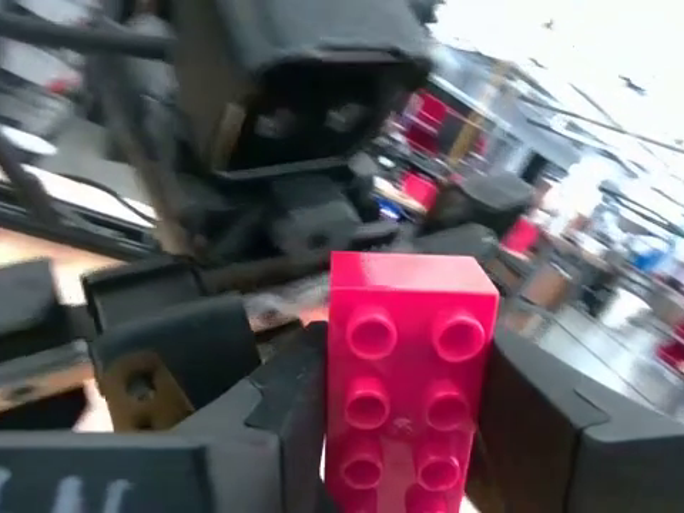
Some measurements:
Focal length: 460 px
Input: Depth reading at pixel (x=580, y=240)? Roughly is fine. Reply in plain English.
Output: The camera is separated from pixel (x=580, y=240) by 3380 mm.
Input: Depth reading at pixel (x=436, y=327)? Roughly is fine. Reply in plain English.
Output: The camera is separated from pixel (x=436, y=327) by 81 mm.
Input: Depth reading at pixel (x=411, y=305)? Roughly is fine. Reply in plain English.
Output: The camera is separated from pixel (x=411, y=305) by 82 mm.
